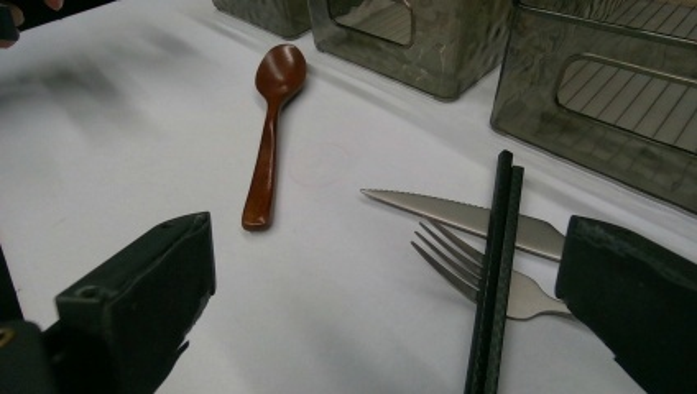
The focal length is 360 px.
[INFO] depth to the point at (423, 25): 225 mm
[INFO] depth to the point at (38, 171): 256 mm
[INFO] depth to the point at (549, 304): 150 mm
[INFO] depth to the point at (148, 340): 62 mm
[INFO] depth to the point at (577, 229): 81 mm
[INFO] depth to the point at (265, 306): 166 mm
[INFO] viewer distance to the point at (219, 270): 182 mm
